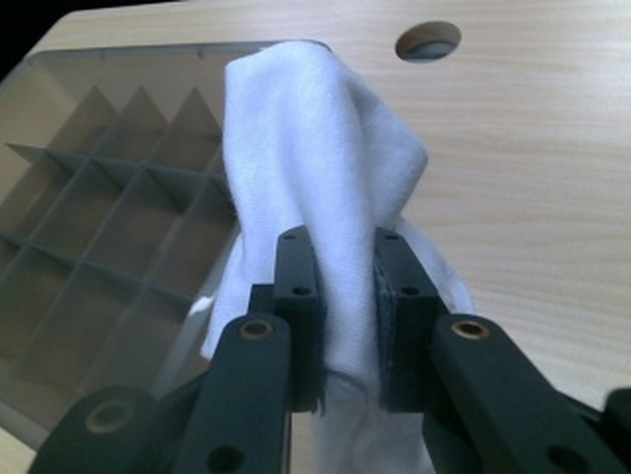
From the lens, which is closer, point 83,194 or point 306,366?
point 306,366

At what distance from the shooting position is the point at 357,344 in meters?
0.084

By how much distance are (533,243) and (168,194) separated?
0.236 meters

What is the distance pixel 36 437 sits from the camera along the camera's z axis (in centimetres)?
16.7

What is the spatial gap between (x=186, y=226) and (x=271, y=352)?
0.196 m

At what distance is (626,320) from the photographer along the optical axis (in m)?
0.199

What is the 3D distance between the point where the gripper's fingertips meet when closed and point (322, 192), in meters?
0.024

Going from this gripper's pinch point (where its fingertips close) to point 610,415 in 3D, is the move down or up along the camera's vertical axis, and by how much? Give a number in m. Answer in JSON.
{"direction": "down", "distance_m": 0.017}

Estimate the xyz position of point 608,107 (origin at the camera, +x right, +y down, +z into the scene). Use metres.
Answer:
(0.173, -0.076, 0.258)

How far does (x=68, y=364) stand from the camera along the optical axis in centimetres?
25.8

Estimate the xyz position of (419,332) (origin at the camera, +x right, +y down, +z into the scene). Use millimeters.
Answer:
(19, 17, 78)

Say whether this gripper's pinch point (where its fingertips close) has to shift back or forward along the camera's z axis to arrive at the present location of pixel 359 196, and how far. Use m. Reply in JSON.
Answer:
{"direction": "back", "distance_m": 0.017}

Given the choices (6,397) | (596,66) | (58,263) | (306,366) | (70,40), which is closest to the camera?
(306,366)

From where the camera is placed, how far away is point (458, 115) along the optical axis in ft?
0.946

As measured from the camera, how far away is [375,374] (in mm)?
85

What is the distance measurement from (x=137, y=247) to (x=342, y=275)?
23.7 centimetres

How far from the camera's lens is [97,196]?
31.9 cm

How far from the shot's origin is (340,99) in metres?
0.098

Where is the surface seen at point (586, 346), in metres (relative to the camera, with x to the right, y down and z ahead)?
(0.123, 0.050, 0.198)

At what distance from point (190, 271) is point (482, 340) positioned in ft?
0.700

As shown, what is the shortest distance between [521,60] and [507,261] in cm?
15.5

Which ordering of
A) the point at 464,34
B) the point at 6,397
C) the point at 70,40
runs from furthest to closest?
the point at 70,40 → the point at 464,34 → the point at 6,397

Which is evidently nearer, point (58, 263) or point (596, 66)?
point (596, 66)

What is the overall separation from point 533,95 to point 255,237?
24.0 centimetres

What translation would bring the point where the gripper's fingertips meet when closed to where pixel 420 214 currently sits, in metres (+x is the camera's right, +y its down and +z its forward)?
(0.058, -0.020, 0.146)

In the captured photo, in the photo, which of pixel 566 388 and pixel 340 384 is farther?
pixel 566 388

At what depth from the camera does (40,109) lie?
37.4cm
